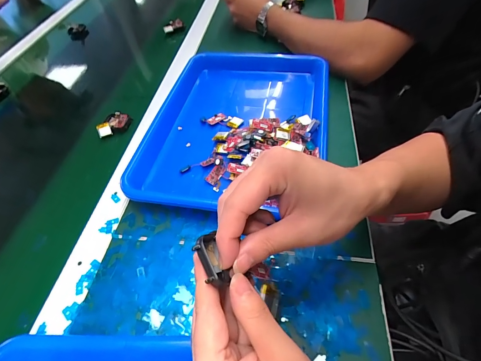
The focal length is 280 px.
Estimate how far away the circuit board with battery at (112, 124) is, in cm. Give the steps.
Endpoints: (97, 132), (132, 119)
Physical span ≈ 6.2 cm
Span in pixels = √((132 - 97)² + (132 - 119)²) = 37 px
Distance from the camera = focal length · physical span / span in pixels = 280 · 6.2 / 37 = 46.9 cm
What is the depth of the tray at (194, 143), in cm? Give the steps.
Endpoints: (131, 159), (326, 157)
Physical span ≈ 30.0 cm
Span in pixels = √((326 - 131)² + (159 - 157)²) = 195 px
Distance from the camera = focal length · physical span / span in pixels = 280 · 30.0 / 195 = 43.1 cm
